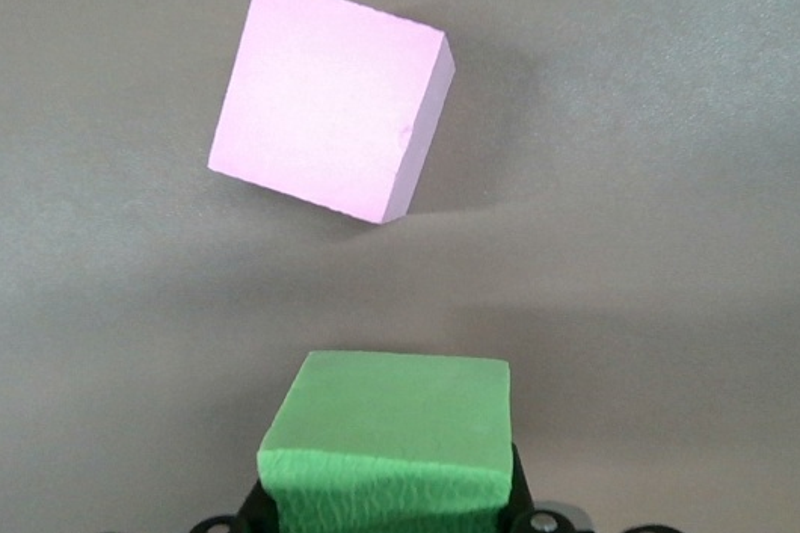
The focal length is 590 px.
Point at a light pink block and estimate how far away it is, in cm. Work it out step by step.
Pixel: (338, 83)
Endpoints: (301, 198), (362, 6)
Size in the image = √((362 − 301)² + (198 − 6)²) = 201 px
Physical size ≈ 5.9 cm
Depth = focal length × physical size / size in the image = 590 × 5.9 / 201 = 17.3 cm
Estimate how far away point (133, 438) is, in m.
0.263
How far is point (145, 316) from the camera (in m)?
0.254
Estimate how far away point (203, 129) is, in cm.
24.1
